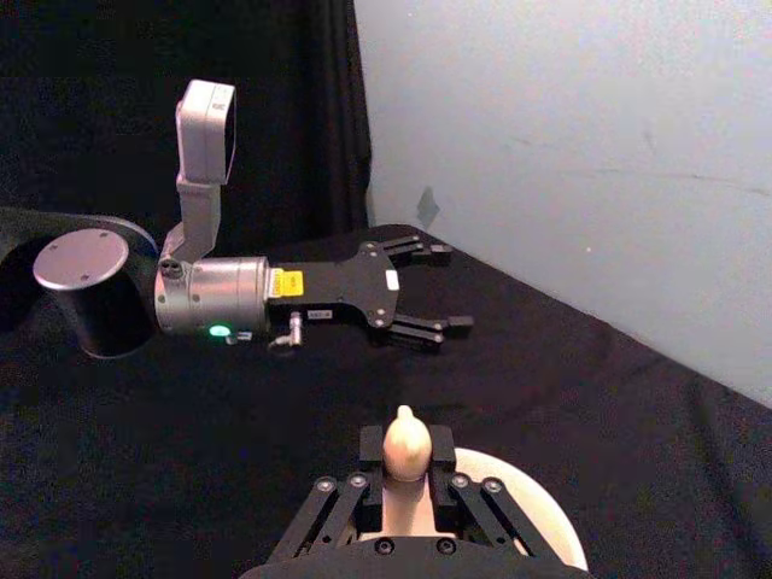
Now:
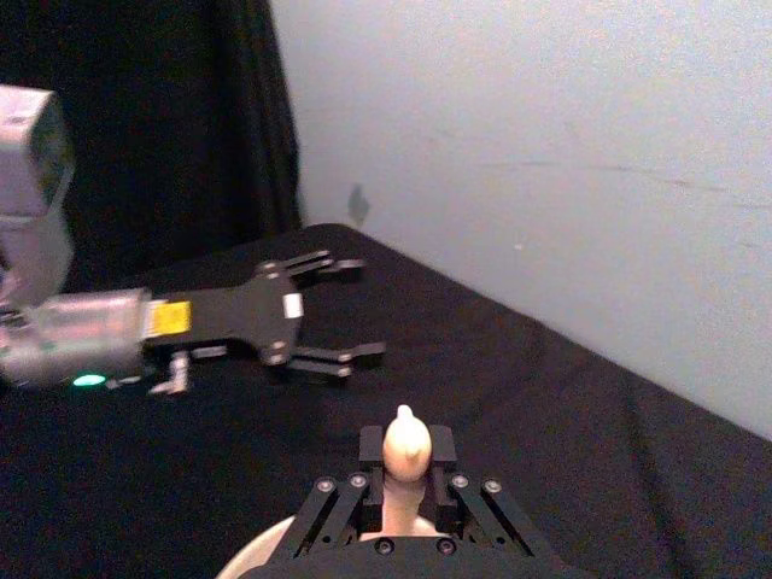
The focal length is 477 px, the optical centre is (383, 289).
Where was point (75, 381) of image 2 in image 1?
[209, 330]
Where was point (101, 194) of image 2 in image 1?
hidden
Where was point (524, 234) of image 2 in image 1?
[594, 237]
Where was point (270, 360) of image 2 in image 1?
[375, 323]
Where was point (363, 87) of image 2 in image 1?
[443, 95]
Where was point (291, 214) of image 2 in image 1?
[360, 214]
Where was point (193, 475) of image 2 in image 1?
[287, 429]
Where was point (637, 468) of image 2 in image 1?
[701, 457]
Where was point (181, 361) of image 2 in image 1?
[297, 320]
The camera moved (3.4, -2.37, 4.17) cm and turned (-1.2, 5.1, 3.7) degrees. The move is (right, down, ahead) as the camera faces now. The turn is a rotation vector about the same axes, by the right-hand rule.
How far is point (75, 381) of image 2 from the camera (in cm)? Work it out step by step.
Match in image 1: (209, 330)
Lens distortion: small
Corrected for the turn = (209, 330) rotated by (1.2, -5.1, -3.7) degrees = (162, 334)
Parallax in x = 162 − 75 = 87 px
Pixels from centre = 162 − 383 = -221 px
Depth = (focal length × move right − pixels from centre × move ahead) ÷ parallax = (477 × 3.4 − (-221) × 4.17) ÷ 87 = (1621.8 − (-921.57)) ÷ 87 = 2543.37 ÷ 87 = 29.2 cm
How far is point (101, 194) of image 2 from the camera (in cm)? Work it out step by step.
Match in image 1: hidden, so can't triangulate
Depth ≈ 79.3 cm
